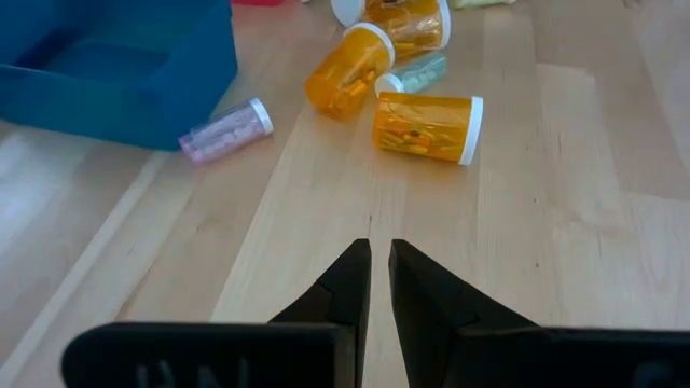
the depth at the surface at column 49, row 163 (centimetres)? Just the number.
25.3
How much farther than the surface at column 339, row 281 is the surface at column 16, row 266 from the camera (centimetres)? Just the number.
13.1
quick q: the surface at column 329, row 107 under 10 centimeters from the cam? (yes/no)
no
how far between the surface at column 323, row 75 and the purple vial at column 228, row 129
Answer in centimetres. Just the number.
8.1
